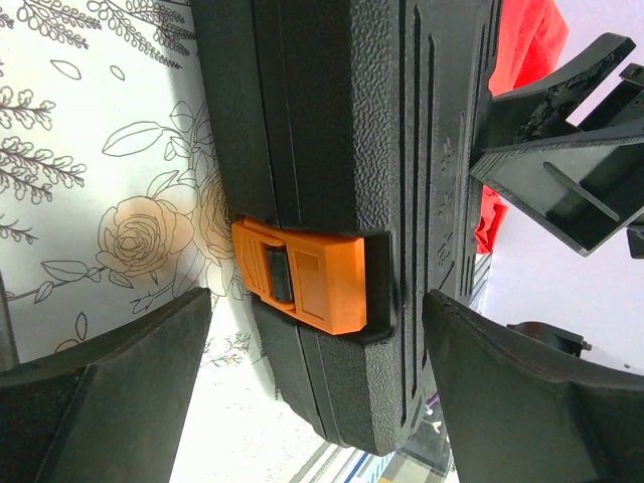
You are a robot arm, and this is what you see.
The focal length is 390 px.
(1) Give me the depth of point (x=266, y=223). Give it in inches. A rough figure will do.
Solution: 5 in
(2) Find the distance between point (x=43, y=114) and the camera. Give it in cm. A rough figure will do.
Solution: 9 cm
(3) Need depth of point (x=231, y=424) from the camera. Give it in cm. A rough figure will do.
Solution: 18 cm
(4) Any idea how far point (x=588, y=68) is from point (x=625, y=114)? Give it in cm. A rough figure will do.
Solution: 3 cm
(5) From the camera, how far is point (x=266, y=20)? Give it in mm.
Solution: 101 mm
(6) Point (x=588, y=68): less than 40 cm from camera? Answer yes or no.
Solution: yes
